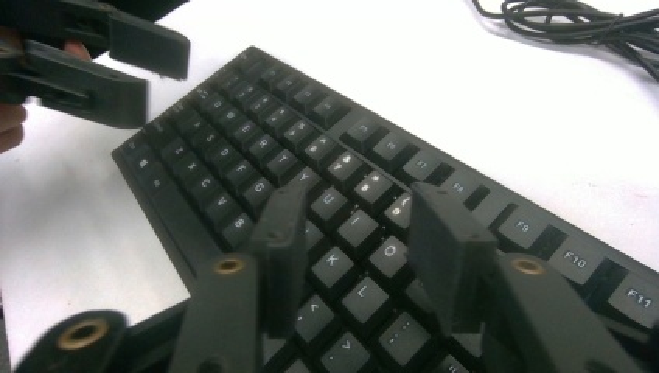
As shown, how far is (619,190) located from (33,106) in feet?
1.50

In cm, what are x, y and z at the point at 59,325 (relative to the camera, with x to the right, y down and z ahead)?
(-4.5, 2.3, 5.6)

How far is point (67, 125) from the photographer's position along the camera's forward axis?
11.42 inches

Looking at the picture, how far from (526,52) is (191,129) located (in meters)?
0.21

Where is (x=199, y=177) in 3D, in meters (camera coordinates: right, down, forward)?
(-0.072, -0.005, 0.189)

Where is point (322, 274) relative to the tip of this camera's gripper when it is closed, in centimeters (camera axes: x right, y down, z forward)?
(-1.1, 2.9, 2.3)

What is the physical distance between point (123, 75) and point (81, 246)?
134 millimetres

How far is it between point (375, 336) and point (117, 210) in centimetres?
18.5

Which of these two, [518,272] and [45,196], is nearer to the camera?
[518,272]

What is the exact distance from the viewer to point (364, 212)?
0.15 meters

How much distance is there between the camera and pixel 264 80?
0.721 feet

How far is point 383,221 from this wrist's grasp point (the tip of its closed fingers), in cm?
3.7

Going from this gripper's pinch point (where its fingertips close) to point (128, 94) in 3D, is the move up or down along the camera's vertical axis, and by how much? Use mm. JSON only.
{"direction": "up", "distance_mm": 42}

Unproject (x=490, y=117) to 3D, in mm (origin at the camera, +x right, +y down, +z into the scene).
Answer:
(89, -38, 186)

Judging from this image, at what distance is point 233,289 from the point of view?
2.42 inches

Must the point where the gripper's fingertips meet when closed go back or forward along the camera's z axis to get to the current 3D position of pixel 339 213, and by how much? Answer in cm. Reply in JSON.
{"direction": "forward", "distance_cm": 3.8}

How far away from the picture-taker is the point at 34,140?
28.9 cm

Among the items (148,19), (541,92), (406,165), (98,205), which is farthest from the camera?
(148,19)

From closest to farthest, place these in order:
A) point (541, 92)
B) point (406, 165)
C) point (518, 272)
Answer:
point (518, 272) → point (406, 165) → point (541, 92)

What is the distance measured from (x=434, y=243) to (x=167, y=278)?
15.2 centimetres

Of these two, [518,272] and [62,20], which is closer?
[518,272]

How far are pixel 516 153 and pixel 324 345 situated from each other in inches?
5.16

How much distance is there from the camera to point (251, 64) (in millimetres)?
241

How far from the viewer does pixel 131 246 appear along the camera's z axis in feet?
0.65

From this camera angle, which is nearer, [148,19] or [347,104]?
[347,104]

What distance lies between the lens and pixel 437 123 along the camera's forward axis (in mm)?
194

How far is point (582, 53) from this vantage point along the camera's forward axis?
0.20 metres
